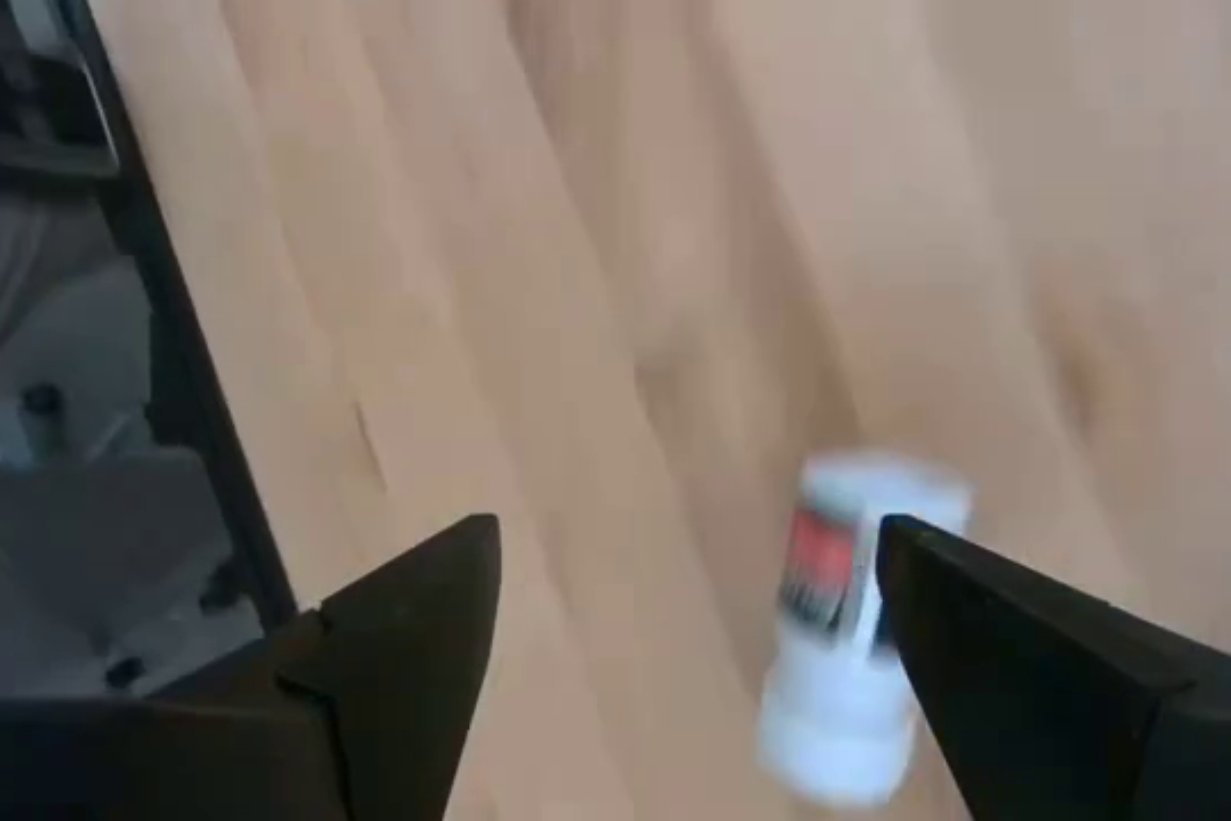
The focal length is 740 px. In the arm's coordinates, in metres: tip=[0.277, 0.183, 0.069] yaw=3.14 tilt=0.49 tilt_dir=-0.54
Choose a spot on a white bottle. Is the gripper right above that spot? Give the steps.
White bottle: pixel (840, 703)
Spot straight below the gripper: (805, 457)
Gap right in the picture: about 0.015 m
Gap up in the picture: about -0.044 m
Picture right, in the arm's axes = (cos(yaw), sin(yaw)) = (cos(3.14), sin(3.14)) = (-1.000, 0.002)
Picture up, in the arm's axes = (-sin(yaw), cos(yaw)) = (-0.002, -1.000)
Move = gap right * picture right + gap up * picture up = 0.015 * (-1.000, 0.002) + (-0.044) * (-0.002, -1.000) = (-0.015, 0.044) m
Target = tip + move = (0.277, 0.183) + (-0.015, 0.044) = (0.262, 0.227) m
Length of the move = sqrt((-0.015)^2 + 0.044^2) = 0.046 m
Lined up (within 0.02 m)? 0.046 >= 0.02, so no
